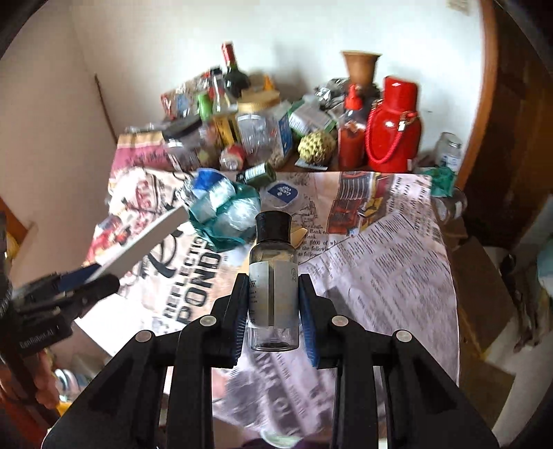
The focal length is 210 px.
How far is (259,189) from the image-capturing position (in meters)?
0.40

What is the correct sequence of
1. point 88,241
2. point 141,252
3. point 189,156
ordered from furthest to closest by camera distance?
point 88,241, point 189,156, point 141,252

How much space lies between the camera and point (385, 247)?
11.05 inches

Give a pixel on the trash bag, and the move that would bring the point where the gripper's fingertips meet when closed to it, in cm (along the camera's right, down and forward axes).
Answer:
(224, 214), offset (-7.0, -5.8, 18.7)

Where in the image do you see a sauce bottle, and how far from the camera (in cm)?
(350, 138), 36.7 cm

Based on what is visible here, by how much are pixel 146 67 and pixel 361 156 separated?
0.81 metres

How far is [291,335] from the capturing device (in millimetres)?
95

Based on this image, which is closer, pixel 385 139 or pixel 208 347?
pixel 208 347

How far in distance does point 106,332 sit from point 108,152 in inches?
34.81

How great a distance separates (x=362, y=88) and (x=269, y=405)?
1.707 feet

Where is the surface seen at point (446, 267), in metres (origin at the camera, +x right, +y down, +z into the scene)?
(0.263, 0.058, 0.233)

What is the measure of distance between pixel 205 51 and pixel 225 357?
0.77 metres

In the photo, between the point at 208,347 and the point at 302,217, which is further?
the point at 302,217

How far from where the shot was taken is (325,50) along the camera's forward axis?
17.17 inches

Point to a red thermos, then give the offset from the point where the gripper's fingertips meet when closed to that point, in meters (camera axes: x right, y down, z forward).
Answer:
[392, 127], offset (0.198, -0.201, 0.148)

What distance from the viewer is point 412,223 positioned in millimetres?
295

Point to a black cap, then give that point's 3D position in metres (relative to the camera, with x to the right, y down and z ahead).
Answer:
(273, 227), at (0.002, -0.001, 0.116)

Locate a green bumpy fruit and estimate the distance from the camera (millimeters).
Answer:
(316, 146), 388 millimeters

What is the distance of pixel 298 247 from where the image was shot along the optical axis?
1.024 feet

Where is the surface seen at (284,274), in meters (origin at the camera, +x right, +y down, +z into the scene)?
(0.007, 0.022, 0.102)

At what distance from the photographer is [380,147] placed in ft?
1.04

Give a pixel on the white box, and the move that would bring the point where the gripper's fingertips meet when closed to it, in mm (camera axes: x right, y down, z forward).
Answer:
(148, 241), offset (-115, -24, 47)

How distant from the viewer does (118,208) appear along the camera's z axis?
43.1 cm
